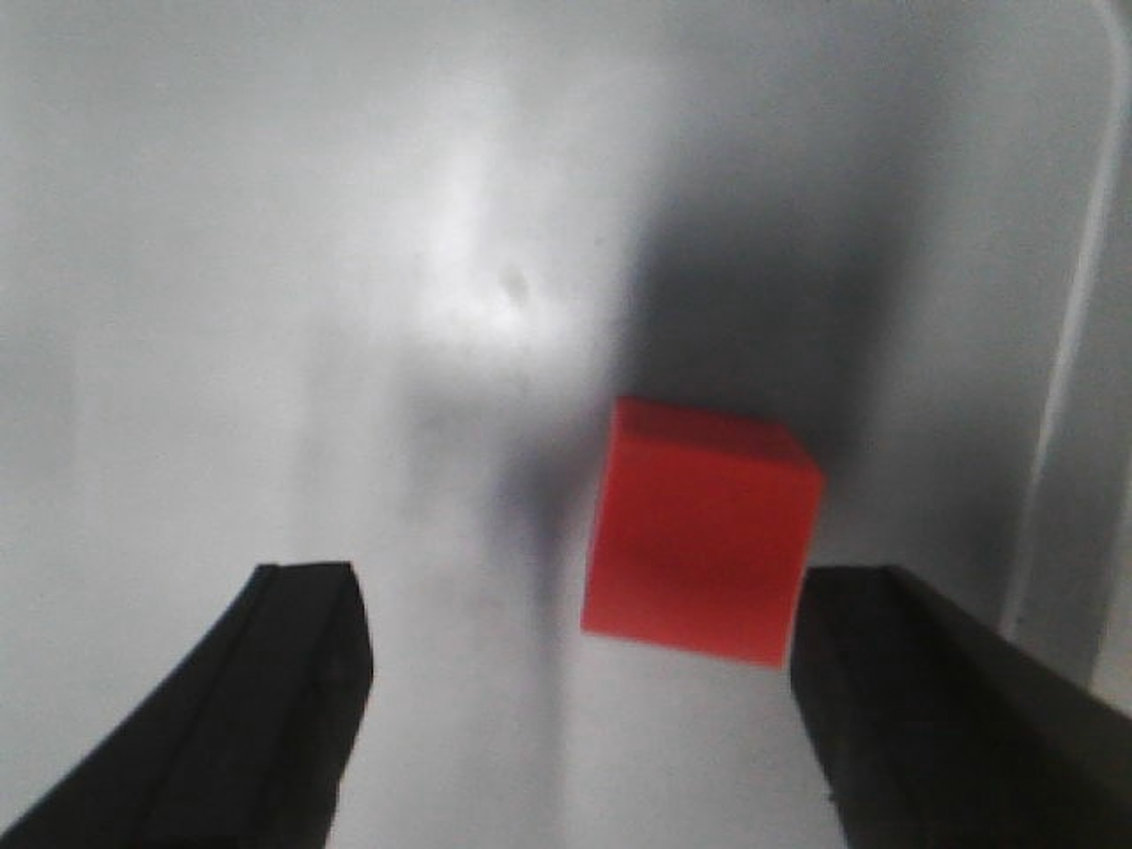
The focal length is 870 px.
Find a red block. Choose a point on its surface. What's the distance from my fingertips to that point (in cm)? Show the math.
Where the fingertips would meet: pixel (566, 614), depth ≈ 12.0 cm
Red block: pixel (710, 494), depth ≈ 15.3 cm
Ahead = object depth − fingertip depth = 15.3 − 12.0 = 3.3 cm
Right of the fingertips ≈ 2.5 cm
Down from the fingertips ≈ -1.3 cm
Straight-line distance = √(ahead² + right² + down²) = √(3.3² + 2.5² + (-1.3)²) = 4.3 cm
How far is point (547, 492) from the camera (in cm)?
19.3
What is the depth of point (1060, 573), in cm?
18.1
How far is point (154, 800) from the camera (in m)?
0.073
